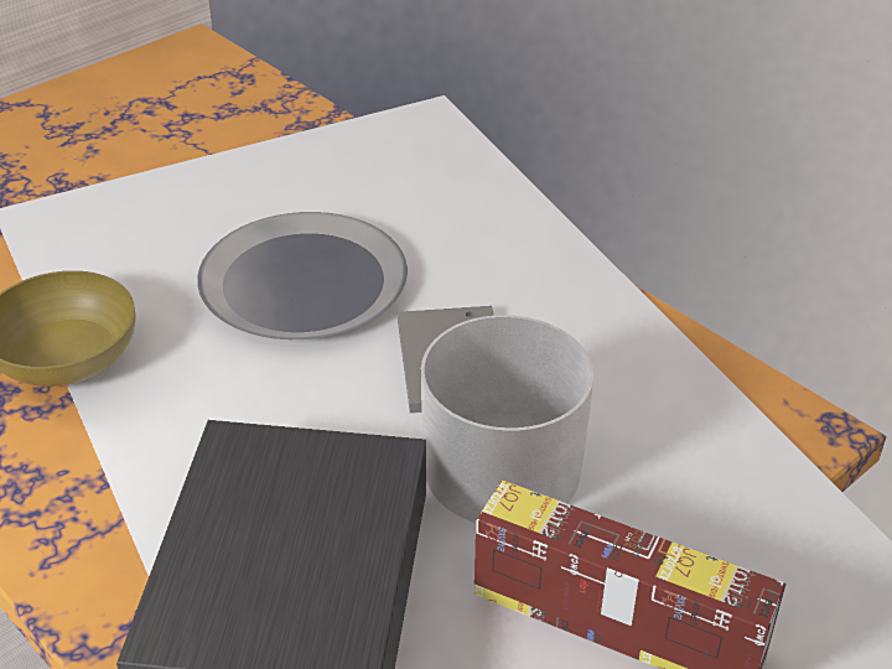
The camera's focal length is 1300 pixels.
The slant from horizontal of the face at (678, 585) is 0 deg.
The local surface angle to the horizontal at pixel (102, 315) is 41 deg.
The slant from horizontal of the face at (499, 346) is 89 deg.
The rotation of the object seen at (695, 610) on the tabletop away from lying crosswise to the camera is 27 deg.
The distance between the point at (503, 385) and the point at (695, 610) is 23.1 centimeters.
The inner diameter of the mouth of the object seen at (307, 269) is 15.2 centimeters.
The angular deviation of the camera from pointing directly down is 50 deg.
